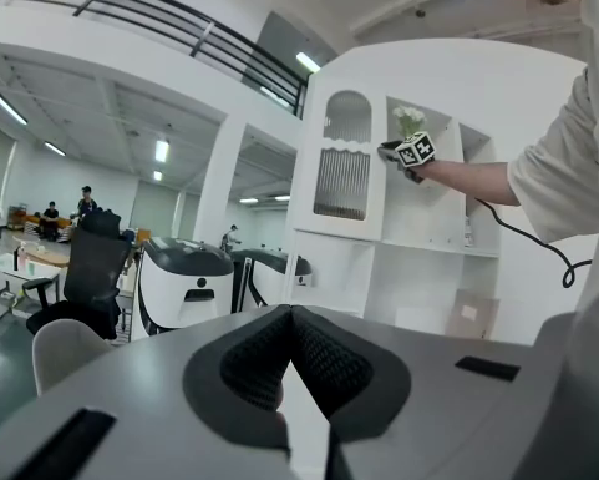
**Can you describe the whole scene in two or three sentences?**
A black two-fingered gripper on a grey base fills the bottom of the view, facing a large white cabinet with ribbed panels and open shelves. On the right, a person in a light short-sleeved top reaches toward the cabinet, with a cube bearing black-and-white markers near the wrist. On the left are a black office chair, black-and-white machines and a few people in the background, beneath a railing and ceiling lights.

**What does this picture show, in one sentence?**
A wide-angle view of a bright indoor workspace, with a person's arm reaching toward a white cabinet and a black gripper in the foreground.

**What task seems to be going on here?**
A person seems to be reaching into or handling something at a white cabinet.

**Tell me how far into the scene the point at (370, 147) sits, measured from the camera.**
Roughly 637 mm.

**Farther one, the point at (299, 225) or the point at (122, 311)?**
Farther: the point at (122, 311)

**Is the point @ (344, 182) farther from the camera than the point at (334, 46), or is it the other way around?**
The point at (334, 46) is the farther one.

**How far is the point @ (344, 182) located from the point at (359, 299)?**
I get 434 mm.

